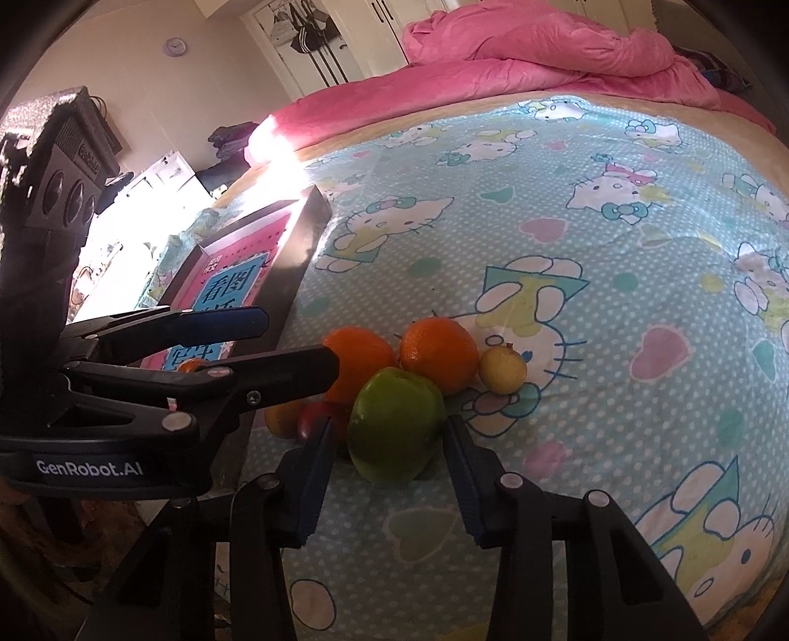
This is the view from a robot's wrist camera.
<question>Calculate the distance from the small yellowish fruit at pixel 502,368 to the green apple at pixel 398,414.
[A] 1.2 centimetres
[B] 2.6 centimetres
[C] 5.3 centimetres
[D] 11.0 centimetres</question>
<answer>C</answer>
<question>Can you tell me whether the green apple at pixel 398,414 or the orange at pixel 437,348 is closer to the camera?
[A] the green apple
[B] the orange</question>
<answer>A</answer>
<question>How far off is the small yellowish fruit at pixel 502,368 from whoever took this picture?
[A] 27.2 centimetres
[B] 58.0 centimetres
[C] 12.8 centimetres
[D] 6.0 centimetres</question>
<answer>C</answer>
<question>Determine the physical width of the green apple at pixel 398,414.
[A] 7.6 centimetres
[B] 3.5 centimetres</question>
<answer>B</answer>
